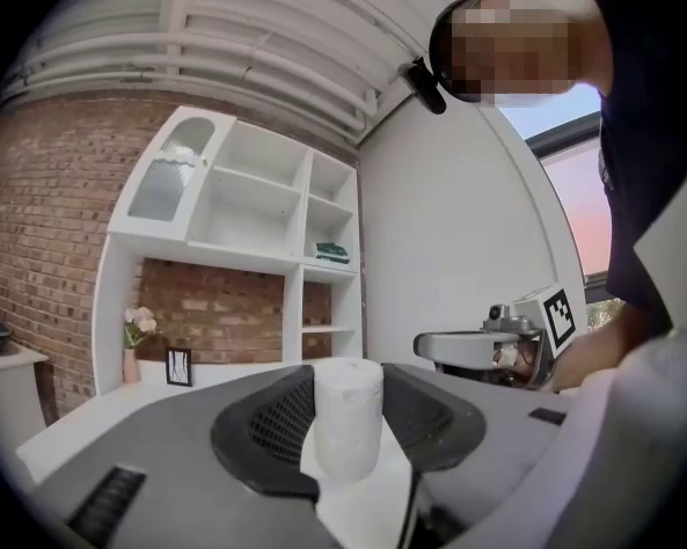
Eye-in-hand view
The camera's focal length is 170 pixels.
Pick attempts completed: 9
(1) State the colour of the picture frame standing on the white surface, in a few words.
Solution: Black
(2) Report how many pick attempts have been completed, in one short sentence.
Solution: 9 pick attempts have been completed.
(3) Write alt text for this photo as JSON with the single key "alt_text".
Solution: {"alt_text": "Fisheye view from a gripper holding a white roll, with a white shelving unit against a brick wall and a person in a dark top at the right."}
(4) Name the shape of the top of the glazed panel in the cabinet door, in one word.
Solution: Arched
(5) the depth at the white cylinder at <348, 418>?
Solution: 3.4 inches
